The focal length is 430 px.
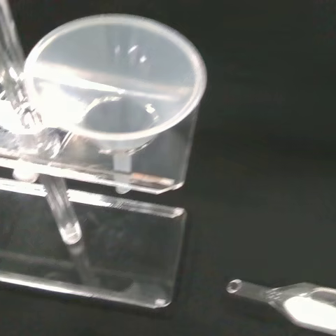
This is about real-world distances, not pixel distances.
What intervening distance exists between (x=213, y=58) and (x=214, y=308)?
324mm

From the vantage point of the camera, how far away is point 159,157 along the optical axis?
238mm

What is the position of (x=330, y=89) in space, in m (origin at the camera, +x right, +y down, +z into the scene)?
(0.201, -0.097, 0.527)

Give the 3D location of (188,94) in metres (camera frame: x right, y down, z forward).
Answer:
(0.011, -0.038, 0.219)

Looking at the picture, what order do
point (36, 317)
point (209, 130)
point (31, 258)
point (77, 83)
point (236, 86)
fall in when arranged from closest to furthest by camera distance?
point (77, 83)
point (36, 317)
point (31, 258)
point (209, 130)
point (236, 86)

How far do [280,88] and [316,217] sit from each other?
18.2cm

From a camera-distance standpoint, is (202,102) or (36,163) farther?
(202,102)

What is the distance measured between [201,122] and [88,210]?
0.543ft

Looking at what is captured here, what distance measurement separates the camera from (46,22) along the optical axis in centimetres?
59.4

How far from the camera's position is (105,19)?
251 millimetres

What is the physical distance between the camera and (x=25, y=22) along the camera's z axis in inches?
23.24

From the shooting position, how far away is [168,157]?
9.37 inches

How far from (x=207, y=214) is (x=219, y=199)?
22mm

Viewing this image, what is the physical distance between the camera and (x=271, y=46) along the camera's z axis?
0.574m

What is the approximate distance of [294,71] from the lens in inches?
21.46

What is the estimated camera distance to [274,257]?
394mm

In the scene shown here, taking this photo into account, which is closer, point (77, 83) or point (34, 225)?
point (77, 83)

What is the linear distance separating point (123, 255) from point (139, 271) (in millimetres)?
21

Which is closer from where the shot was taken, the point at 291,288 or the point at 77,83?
the point at 77,83

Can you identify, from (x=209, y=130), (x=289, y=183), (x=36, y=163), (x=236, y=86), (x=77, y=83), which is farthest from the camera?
(x=236, y=86)

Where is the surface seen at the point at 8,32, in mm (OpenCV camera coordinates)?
(-80, -68, 218)

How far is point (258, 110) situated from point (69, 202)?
259 millimetres

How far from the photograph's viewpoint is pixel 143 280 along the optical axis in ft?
1.239
